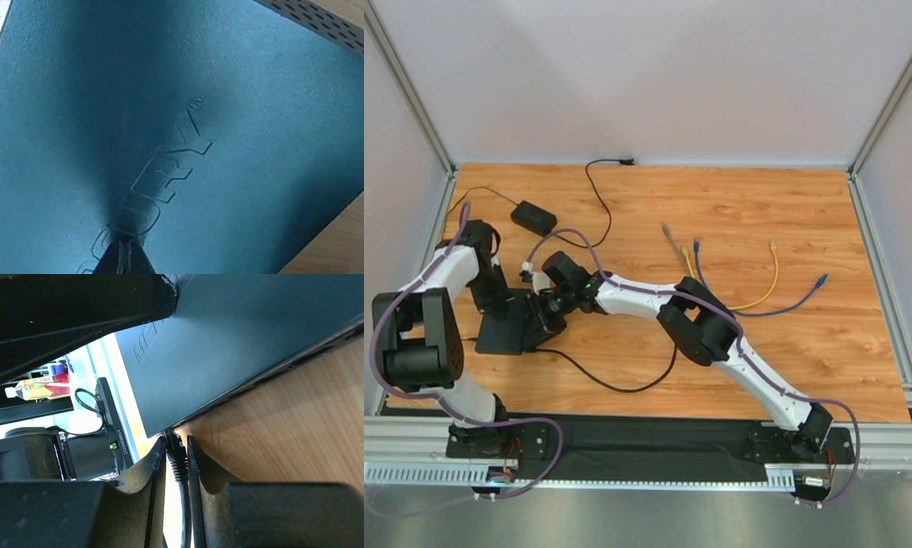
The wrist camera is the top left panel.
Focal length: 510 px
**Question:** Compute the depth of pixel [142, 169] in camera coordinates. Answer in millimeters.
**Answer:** Close to 127 millimeters.

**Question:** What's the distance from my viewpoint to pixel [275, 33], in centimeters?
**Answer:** 10.9 centimeters or so.

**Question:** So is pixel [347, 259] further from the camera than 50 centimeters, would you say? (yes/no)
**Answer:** No

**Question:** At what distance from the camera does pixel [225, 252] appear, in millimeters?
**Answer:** Its depth is about 148 millimeters.

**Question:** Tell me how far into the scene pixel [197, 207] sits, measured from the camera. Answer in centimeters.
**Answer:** Approximately 13.7 centimeters.

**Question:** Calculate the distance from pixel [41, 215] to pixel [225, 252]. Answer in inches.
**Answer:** Around 2.1 inches, point to point.

